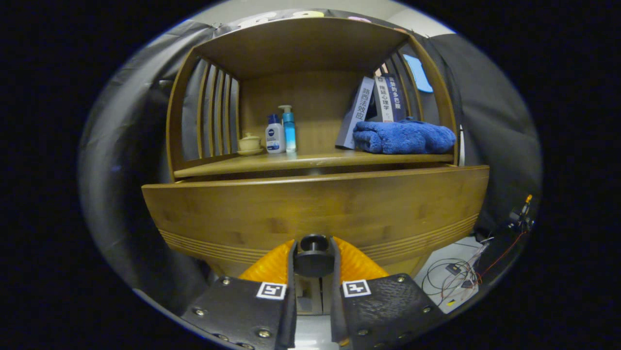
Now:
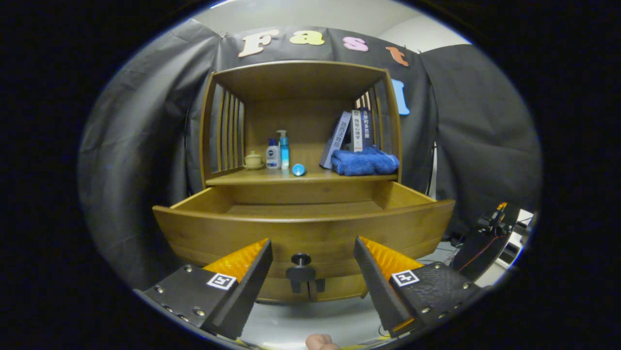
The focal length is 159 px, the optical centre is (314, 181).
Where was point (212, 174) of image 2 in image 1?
[186, 161]
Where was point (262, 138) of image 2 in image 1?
[261, 118]
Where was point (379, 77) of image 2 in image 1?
[402, 39]
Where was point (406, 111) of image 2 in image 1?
[429, 88]
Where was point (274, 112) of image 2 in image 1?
[275, 87]
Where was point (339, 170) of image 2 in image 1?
[374, 145]
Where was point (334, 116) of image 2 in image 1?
[351, 87]
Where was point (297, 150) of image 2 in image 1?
[306, 130]
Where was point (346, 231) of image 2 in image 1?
moved
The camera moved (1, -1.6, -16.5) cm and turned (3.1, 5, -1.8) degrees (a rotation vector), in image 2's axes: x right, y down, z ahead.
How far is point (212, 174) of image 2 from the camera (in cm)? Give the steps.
Match in image 1: (186, 161)
Lens distortion: too large to triangulate
Depth ≈ 38.7 cm
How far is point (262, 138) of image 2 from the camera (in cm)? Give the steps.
Match in image 1: (261, 118)
Lens distortion: too large to triangulate
Depth ≈ 68.4 cm
